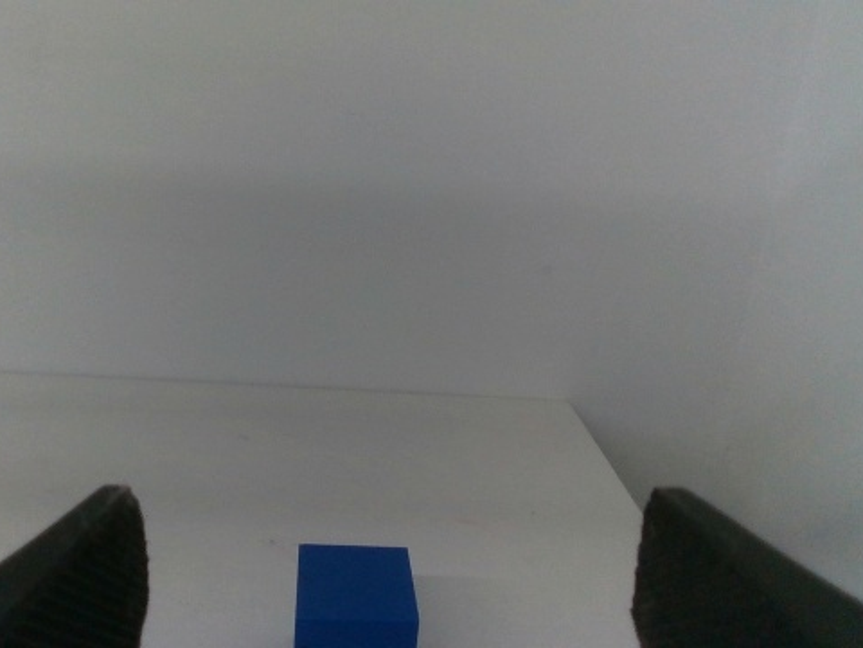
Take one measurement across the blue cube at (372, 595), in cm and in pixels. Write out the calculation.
Physical size ≈ 4.9 cm
Edge pixels: (297, 595), (414, 595)
Apparent size = 414 - 297 = 117 px
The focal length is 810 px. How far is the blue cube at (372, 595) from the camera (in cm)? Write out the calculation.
Distance = focal length * physical size / apparent size = 810 * 4.9 / 117 = 33.9 cm
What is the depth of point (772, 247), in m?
0.638
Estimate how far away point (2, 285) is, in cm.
64.0
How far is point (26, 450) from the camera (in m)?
0.533
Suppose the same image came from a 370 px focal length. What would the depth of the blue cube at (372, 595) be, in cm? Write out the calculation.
Distance = focal length * physical size / apparent size = 370 * 4.9 / 117 = 15.5 cm
